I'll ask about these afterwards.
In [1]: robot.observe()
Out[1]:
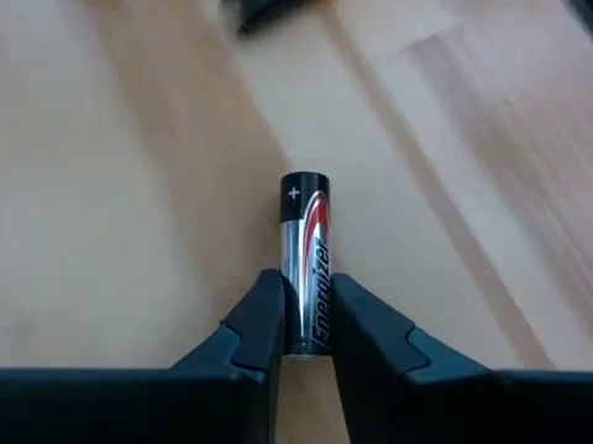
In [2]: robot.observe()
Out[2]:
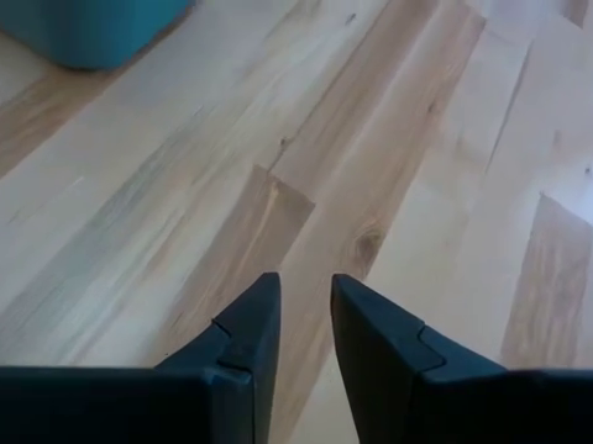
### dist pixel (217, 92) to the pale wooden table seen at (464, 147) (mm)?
Approximately 172 millimetres

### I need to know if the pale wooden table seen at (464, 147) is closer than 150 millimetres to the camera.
No

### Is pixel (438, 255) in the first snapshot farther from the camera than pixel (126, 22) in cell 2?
No

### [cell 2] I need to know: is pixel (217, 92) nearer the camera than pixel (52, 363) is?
No

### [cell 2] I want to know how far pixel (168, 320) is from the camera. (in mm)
Approximately 177 millimetres

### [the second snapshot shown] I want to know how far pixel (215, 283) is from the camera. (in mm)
Approximately 190 millimetres

